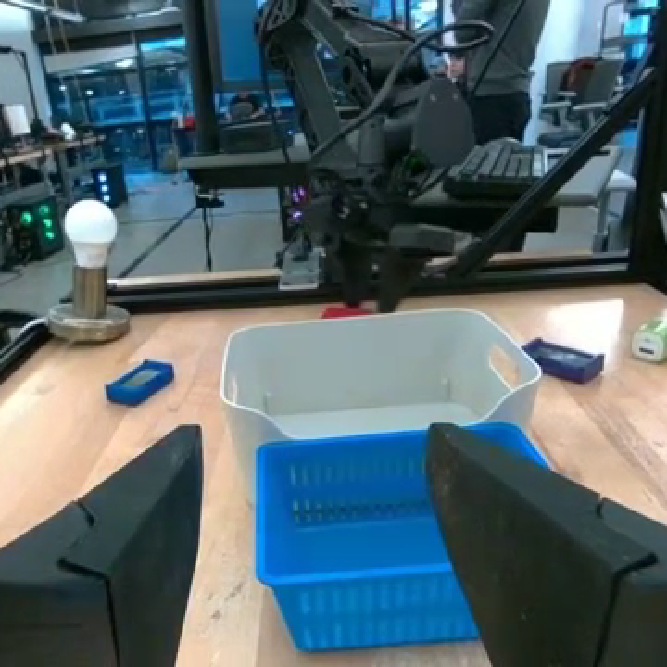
> What's the approach distance from the fingertips to the blue ribbed basket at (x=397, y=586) (metres)?
For the fingertips to be even with the blue ribbed basket, the arm must advance 0.105 meters.
> I need to point straight at the blue ribbed basket. How much left/right, how much up/down (metres)?
To face the blue ribbed basket head-on, the hand should translate 0.049 meters right and 0.128 meters down.
